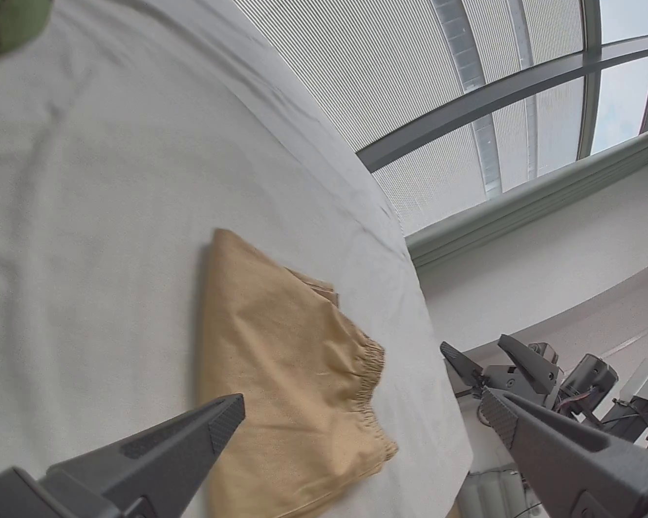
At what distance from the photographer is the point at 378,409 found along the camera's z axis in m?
0.361

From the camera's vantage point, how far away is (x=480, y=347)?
1.623 metres

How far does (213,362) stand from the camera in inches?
6.78

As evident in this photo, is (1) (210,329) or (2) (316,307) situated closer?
(1) (210,329)

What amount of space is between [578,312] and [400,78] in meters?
2.125

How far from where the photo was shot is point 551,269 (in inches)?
56.98

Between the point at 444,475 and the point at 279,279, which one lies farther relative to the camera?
the point at 444,475

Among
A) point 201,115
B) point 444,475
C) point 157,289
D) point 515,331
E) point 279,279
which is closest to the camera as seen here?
point 157,289

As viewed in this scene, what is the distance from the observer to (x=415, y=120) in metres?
1.264

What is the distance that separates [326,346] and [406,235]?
1.710m

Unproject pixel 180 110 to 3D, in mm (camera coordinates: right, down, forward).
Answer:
(-185, -186, 275)

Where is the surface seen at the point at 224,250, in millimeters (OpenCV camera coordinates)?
(-91, -8, 225)

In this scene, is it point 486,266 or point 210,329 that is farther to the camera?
point 486,266

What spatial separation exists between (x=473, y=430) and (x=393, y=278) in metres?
2.054

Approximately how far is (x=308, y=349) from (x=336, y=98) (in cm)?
126.0

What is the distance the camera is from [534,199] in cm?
146.7

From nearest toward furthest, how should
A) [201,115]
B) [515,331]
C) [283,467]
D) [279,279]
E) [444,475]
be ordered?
[283,467] < [279,279] < [201,115] < [444,475] < [515,331]

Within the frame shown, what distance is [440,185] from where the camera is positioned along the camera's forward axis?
151.3cm

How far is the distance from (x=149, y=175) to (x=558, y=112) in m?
2.000

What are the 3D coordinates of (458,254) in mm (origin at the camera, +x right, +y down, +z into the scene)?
(1085, -47, 1869)

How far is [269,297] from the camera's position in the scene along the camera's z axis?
0.236 m

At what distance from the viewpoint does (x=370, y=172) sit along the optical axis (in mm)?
1374

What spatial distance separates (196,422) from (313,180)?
0.540 metres
